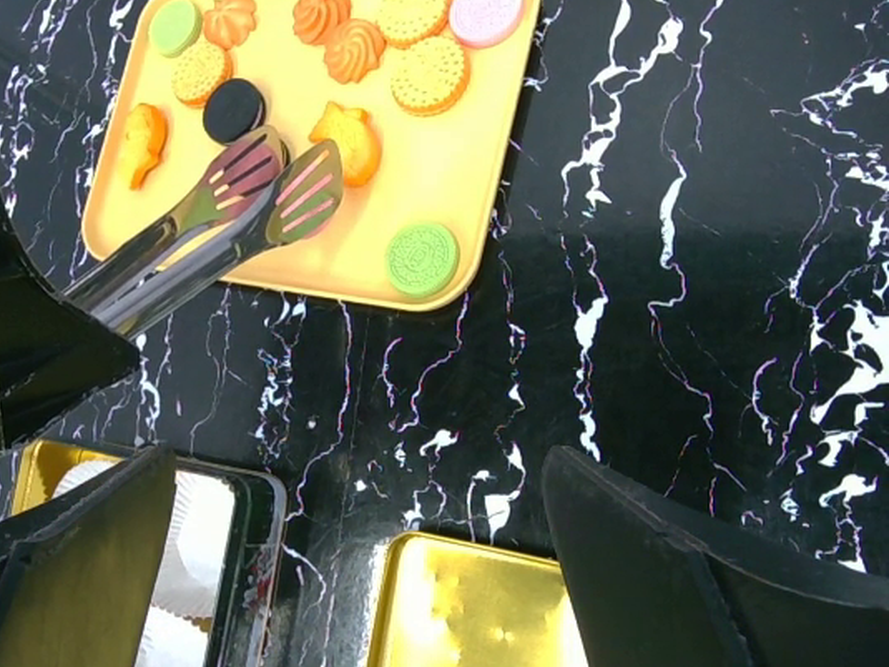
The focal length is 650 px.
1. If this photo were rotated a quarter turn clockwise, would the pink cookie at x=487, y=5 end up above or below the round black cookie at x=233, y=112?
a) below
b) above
a)
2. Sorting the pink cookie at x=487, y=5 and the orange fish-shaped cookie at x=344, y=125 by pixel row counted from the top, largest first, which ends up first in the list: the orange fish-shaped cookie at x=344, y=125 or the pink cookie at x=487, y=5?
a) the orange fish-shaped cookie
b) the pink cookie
a)
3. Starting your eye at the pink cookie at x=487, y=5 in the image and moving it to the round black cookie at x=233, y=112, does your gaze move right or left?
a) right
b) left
b)
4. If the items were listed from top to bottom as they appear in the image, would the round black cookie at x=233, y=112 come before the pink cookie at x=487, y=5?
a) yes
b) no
b)
